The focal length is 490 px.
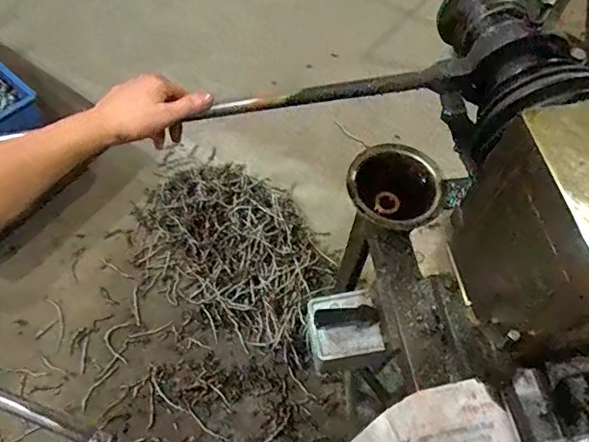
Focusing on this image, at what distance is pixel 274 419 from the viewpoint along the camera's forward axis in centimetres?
122.4

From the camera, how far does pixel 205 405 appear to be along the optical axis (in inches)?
48.32

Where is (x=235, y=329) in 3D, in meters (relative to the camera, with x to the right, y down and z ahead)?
(-0.159, 0.292, 1.310)

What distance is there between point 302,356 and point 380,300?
679 mm

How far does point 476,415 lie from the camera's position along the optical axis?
550mm

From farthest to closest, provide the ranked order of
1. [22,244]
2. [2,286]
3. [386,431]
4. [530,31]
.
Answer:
[22,244] → [2,286] → [386,431] → [530,31]

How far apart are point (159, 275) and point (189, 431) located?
43.3 cm

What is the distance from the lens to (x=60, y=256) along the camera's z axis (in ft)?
4.61

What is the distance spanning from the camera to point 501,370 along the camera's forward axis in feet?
1.55

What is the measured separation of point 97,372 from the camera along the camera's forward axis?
125.0 cm

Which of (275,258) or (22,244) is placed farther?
(22,244)

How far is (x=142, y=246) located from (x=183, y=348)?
33.0cm

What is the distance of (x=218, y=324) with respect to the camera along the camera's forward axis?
1318 mm

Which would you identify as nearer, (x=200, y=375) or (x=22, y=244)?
(x=200, y=375)

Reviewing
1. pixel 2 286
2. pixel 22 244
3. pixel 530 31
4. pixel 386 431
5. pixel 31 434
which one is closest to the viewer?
pixel 530 31

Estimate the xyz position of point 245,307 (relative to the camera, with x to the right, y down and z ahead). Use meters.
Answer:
(-0.133, 0.234, 1.319)

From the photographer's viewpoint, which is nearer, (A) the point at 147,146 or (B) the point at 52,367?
(B) the point at 52,367

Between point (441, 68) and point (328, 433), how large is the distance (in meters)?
0.99

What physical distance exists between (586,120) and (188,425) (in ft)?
3.65

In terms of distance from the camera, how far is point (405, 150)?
2.218ft

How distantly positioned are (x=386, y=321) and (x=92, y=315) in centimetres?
96.2

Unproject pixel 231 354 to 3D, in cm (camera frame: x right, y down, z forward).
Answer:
(-16.8, 35.9, 130.4)

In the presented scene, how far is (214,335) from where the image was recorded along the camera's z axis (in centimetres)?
130.8
